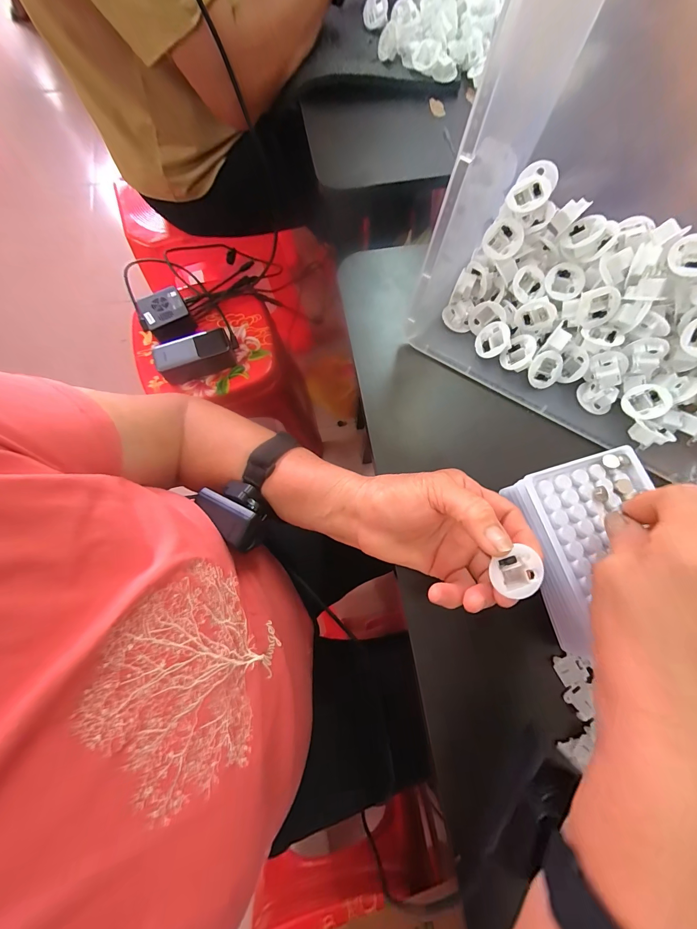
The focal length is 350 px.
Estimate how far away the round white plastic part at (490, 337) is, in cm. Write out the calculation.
Edges: (492, 321), (492, 358)
Real size ≈ 3.4 cm
Apparent size = 358 - 321 = 37 px
Depth = focal length × real size / apparent size = 350 × 3.4 / 37 = 32.2 cm
